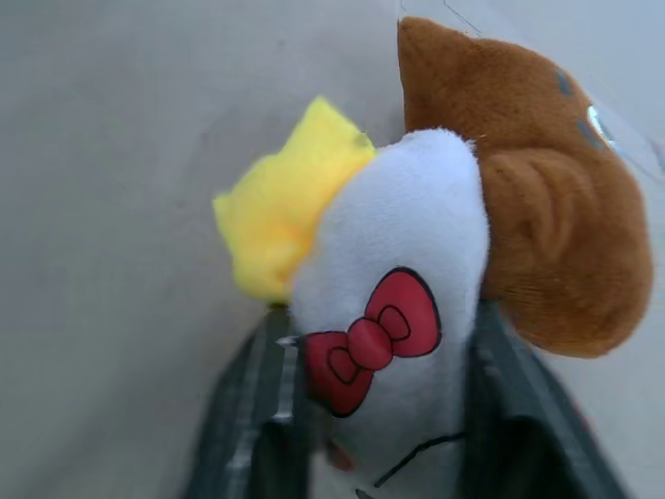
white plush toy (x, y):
(405,229)
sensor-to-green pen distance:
not found
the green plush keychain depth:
can't see any green plush keychain
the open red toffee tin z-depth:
can't see any open red toffee tin
